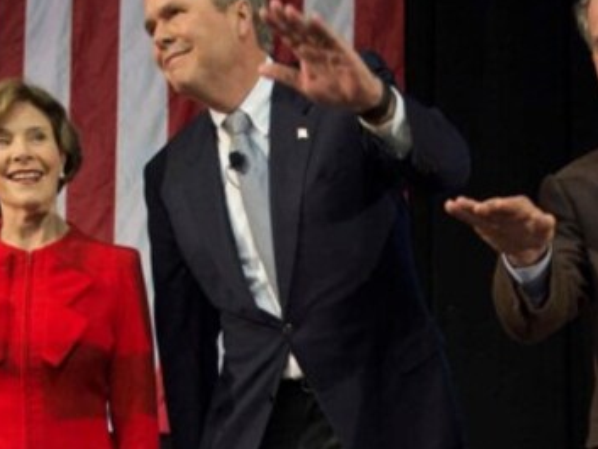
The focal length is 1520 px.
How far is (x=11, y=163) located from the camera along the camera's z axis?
8.85 ft

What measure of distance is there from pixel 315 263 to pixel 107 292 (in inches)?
21.3

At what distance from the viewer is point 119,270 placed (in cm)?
267

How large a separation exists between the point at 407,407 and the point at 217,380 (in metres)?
0.33

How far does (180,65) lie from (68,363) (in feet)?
1.79

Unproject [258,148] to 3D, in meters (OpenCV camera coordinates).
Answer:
(-0.06, -0.12, 2.36)

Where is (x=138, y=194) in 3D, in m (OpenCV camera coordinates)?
(-0.45, -0.08, 4.22)

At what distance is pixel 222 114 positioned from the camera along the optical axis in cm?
243

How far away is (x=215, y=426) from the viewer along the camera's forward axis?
2307 millimetres

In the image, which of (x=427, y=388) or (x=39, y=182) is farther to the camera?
(x=39, y=182)

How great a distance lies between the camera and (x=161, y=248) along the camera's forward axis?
2455 mm

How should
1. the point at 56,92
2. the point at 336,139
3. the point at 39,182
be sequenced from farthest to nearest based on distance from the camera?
1. the point at 56,92
2. the point at 39,182
3. the point at 336,139

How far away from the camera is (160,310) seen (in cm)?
245

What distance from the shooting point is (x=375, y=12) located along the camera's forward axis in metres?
4.16

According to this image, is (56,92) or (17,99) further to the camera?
(56,92)

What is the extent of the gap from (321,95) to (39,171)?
0.86 meters

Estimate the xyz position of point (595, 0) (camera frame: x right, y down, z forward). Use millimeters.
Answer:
(451, -340, 2323)

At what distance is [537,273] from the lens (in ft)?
6.87

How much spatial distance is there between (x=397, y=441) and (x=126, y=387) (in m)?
0.60

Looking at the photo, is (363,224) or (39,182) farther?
(39,182)

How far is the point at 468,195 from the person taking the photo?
4089 millimetres

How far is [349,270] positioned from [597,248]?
0.36 m

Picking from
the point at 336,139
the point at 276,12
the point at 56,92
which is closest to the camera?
the point at 276,12
